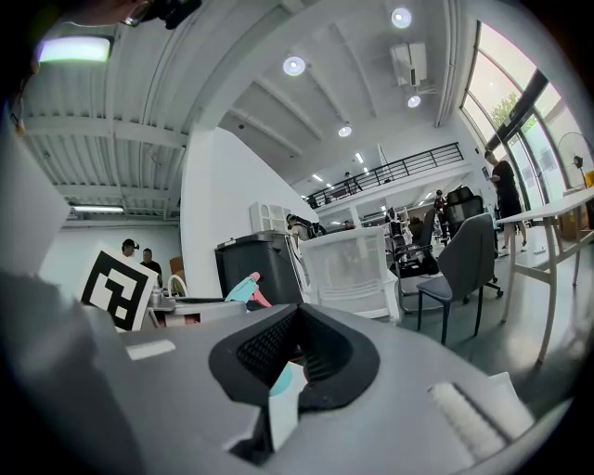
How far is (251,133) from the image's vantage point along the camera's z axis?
442.0 cm

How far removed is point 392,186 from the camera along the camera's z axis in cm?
416.9

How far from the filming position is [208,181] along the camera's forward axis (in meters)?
1.117

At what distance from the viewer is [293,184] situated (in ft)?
21.554

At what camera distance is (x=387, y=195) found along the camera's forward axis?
4.309 meters

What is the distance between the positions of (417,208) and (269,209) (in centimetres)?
583.9

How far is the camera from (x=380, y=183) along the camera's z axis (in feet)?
15.259

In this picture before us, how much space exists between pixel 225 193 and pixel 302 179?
191.16 inches

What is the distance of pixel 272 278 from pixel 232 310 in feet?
2.714

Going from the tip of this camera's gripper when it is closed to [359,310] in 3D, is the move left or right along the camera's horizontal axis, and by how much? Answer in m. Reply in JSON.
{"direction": "right", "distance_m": 0.329}

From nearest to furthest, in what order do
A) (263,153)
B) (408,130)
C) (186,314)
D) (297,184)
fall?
(186,314)
(408,130)
(263,153)
(297,184)

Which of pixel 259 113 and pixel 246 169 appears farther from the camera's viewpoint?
pixel 259 113

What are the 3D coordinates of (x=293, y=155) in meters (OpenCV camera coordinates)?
(-0.247, -3.757, 5.992)

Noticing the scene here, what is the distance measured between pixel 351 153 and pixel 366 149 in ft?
2.258

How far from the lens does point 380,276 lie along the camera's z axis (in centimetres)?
67.2

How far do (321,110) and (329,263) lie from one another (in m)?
5.704

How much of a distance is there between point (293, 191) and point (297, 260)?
3.141m

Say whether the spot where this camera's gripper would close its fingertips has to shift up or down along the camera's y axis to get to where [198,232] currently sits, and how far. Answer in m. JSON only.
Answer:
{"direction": "up", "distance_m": 0.082}

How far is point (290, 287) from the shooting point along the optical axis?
41.55 inches

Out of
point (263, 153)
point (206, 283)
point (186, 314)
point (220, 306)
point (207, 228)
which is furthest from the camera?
point (263, 153)

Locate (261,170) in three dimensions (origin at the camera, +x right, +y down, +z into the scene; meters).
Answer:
(-0.889, -1.549, 3.060)

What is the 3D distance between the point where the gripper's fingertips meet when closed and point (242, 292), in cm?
12.4

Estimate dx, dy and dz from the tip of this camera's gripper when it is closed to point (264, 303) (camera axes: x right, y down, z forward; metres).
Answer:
(-0.052, 0.064, 0.117)

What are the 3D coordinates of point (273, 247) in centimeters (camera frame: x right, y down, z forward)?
(-18.9, 8.3, 101.7)

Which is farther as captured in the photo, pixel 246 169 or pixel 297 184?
pixel 297 184

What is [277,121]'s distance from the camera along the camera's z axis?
4.361 meters

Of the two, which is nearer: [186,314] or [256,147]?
[186,314]
